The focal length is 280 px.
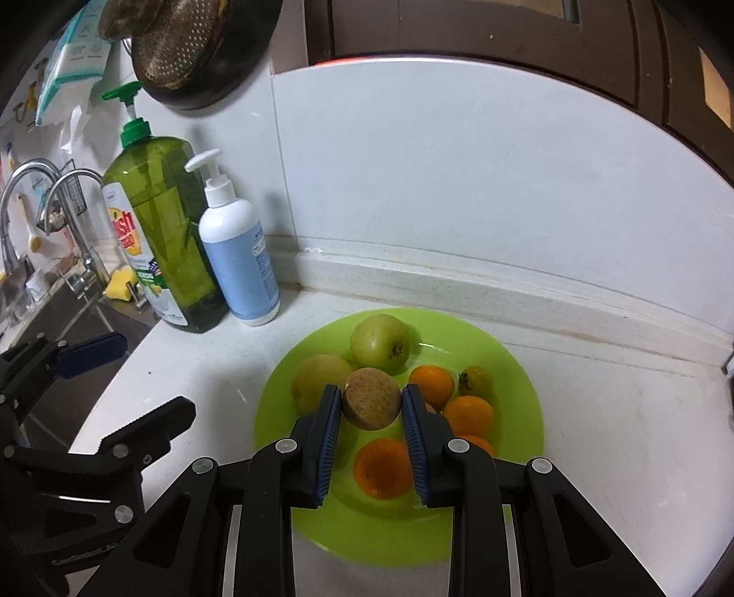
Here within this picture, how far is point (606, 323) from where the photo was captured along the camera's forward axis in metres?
0.236

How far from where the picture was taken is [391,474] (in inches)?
5.79

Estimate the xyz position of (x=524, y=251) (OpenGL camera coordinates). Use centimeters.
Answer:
(14.9, 6.2, -24.0)

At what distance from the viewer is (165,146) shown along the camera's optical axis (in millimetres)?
178

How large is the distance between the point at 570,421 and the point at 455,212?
218mm

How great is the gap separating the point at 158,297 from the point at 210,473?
275mm

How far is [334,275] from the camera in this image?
1.029 ft

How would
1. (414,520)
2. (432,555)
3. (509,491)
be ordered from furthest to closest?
(414,520), (432,555), (509,491)

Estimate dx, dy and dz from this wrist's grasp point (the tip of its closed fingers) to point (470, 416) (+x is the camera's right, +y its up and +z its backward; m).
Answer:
(0.068, -0.033, -0.048)

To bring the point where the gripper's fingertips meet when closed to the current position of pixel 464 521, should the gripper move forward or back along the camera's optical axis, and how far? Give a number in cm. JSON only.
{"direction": "back", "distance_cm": 8.0}

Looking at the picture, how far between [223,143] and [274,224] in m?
0.119

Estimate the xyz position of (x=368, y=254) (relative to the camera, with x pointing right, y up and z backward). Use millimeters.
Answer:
(-3, 66, -298)

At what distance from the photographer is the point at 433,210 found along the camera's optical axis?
245mm

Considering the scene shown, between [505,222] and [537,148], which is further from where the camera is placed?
[505,222]

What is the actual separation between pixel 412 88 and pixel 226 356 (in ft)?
1.002

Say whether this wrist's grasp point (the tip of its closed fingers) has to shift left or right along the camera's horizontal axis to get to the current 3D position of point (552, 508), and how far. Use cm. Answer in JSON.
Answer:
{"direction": "right", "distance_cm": 4.4}

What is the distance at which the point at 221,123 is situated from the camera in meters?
0.226

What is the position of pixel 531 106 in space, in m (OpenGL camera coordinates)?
(0.126, 0.164, -0.150)

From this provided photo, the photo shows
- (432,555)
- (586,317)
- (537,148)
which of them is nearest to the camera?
(432,555)

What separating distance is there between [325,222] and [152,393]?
267mm

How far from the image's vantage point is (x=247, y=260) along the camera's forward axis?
0.786 feet

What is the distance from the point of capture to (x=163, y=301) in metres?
0.253

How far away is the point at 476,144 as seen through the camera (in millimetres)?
189

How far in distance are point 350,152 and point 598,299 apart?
29.6 centimetres

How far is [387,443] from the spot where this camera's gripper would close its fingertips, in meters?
0.052

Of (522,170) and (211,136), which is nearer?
(522,170)

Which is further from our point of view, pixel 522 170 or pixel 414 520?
pixel 522 170
